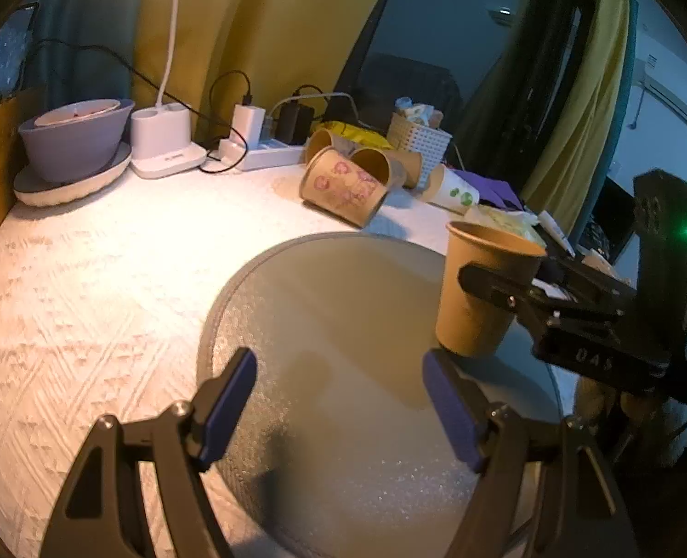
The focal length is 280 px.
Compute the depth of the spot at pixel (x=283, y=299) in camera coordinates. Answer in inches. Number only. 7.8
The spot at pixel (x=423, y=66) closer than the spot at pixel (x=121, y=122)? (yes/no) no
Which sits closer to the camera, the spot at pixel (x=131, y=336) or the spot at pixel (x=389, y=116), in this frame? spot at pixel (x=131, y=336)
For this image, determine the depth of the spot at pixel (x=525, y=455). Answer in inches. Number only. 2.1
